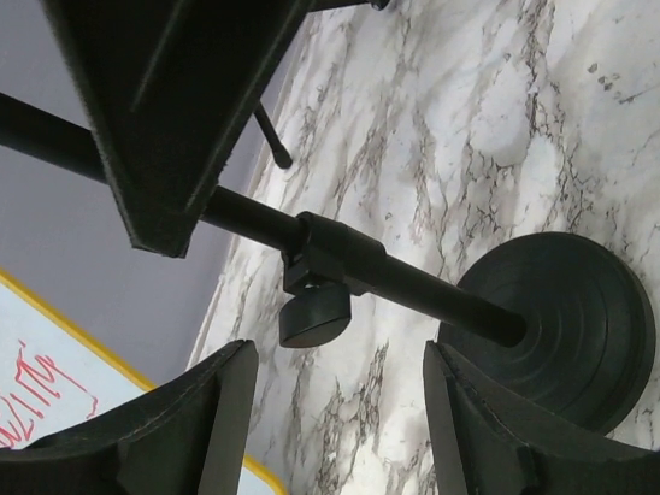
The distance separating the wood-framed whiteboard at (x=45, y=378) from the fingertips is 27.8 cm.
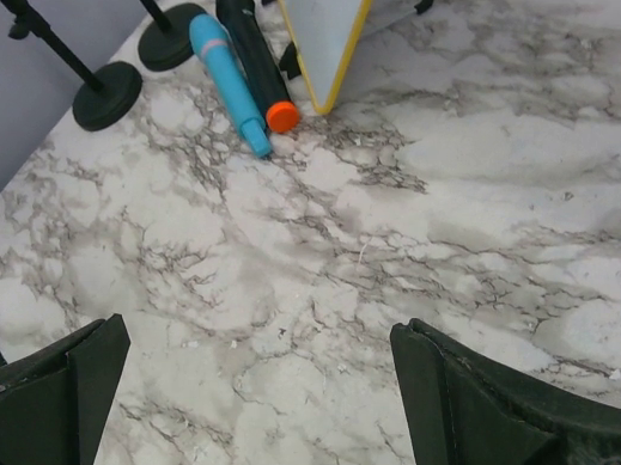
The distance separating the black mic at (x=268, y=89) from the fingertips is 39.3 cm.
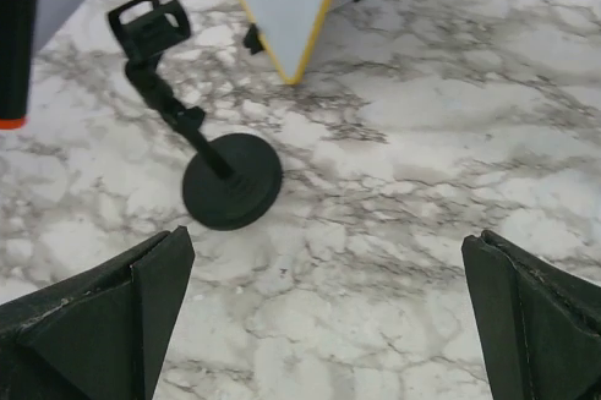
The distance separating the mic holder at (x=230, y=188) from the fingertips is 36.7 cm.
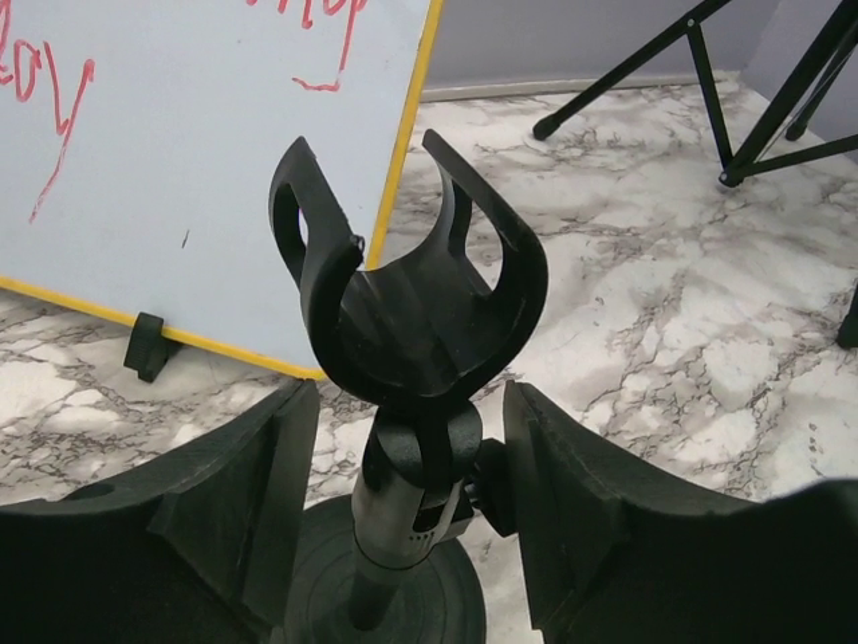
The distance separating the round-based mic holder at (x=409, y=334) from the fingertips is 4.1 cm.
